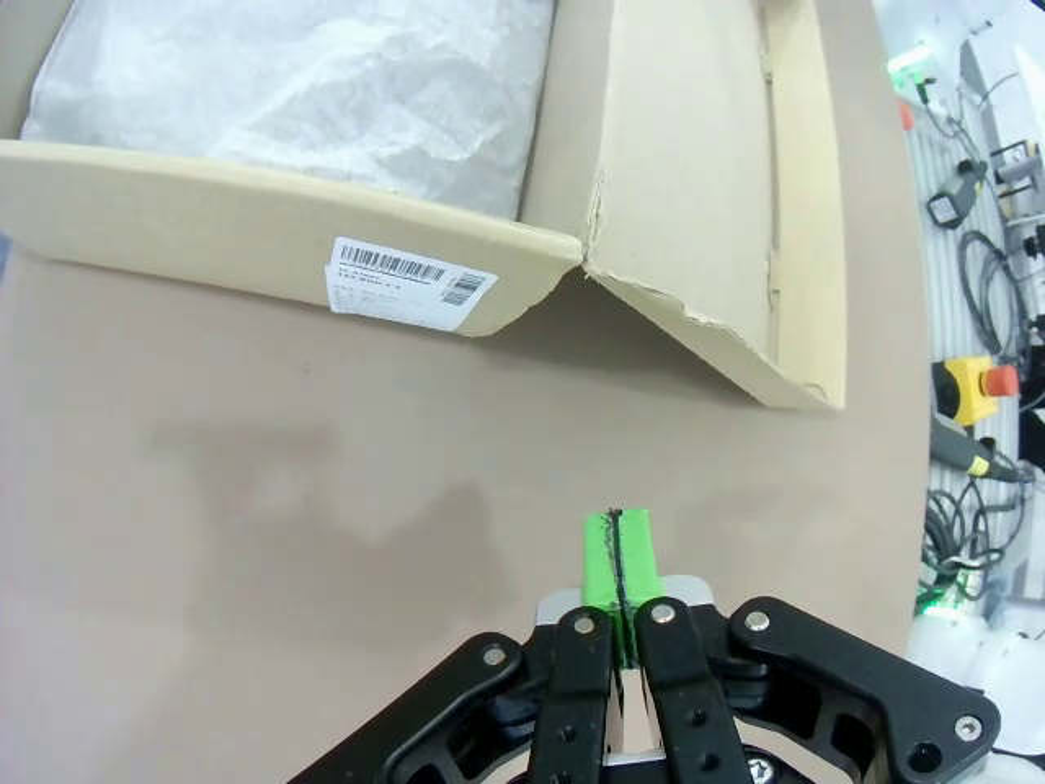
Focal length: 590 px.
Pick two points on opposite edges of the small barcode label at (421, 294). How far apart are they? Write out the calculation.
Real size ≈ 5.2 cm
Endpoints: (326, 271), (473, 307)
Size in pixels = √((473 − 326)² + (307 − 271)²) = 151 px
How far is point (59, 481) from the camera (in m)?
0.200
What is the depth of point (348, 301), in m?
0.214
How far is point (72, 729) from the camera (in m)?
0.186
